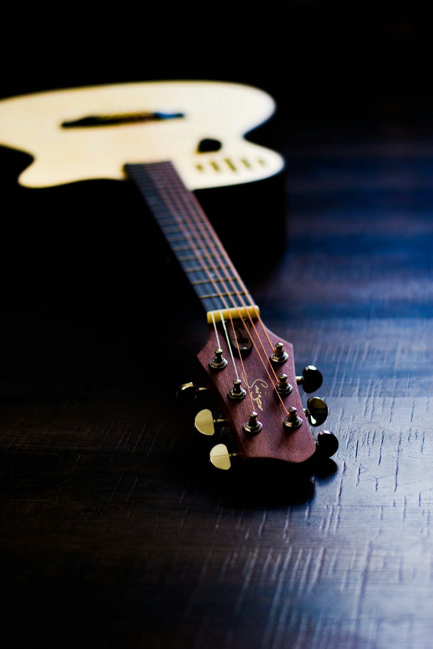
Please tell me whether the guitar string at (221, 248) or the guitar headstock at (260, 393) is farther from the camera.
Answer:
the guitar string
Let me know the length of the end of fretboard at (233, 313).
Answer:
4.3 centimetres
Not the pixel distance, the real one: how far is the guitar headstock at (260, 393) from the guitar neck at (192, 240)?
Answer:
24.3 centimetres
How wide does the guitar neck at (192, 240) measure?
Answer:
4.3 centimetres
